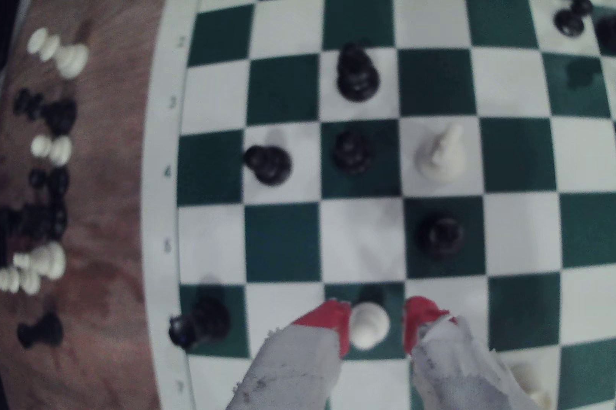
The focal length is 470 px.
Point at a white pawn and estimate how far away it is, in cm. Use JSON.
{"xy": [369, 317], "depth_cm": 19.3}
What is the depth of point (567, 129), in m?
0.201
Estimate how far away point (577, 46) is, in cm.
20.4
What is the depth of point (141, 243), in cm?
21.2
